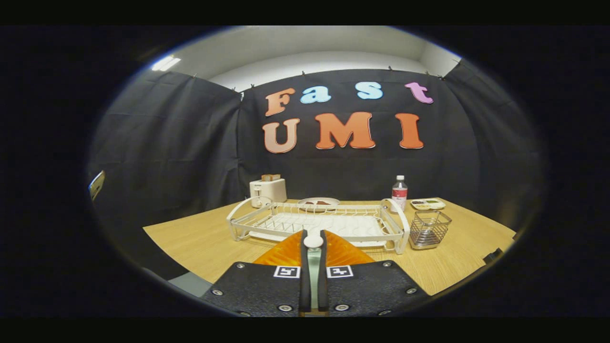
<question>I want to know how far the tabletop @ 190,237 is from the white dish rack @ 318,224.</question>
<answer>42.5 centimeters</answer>
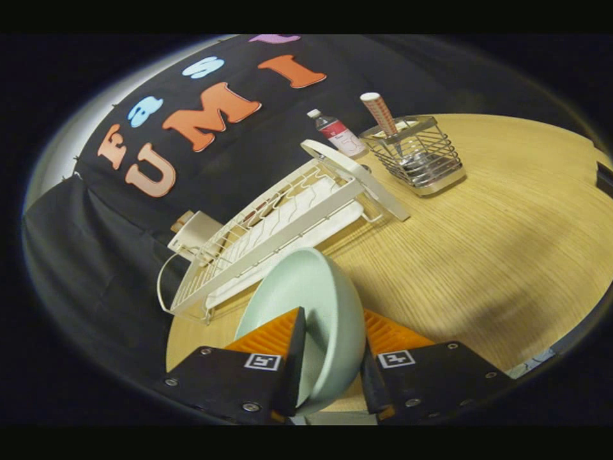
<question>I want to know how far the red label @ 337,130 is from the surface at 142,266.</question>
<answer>107.5 centimeters</answer>
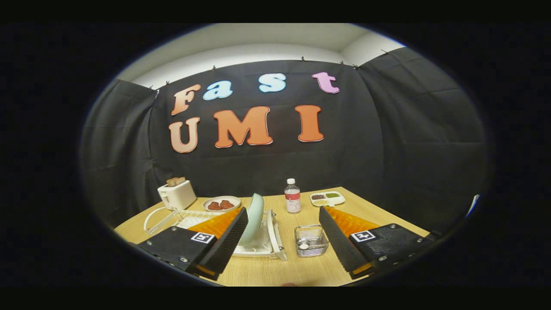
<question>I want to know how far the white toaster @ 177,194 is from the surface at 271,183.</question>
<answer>52.8 centimeters</answer>
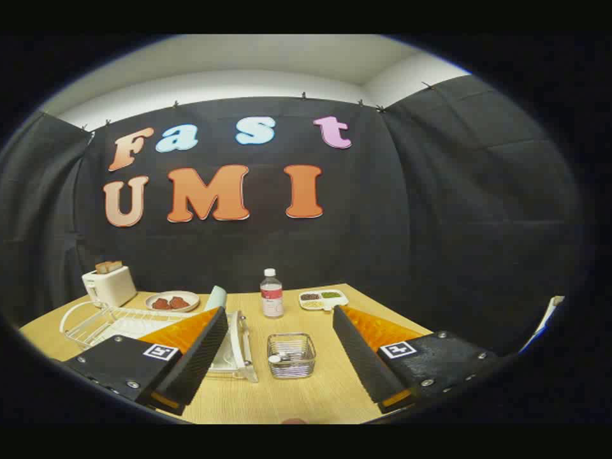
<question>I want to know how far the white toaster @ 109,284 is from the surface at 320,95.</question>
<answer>139.3 centimeters</answer>
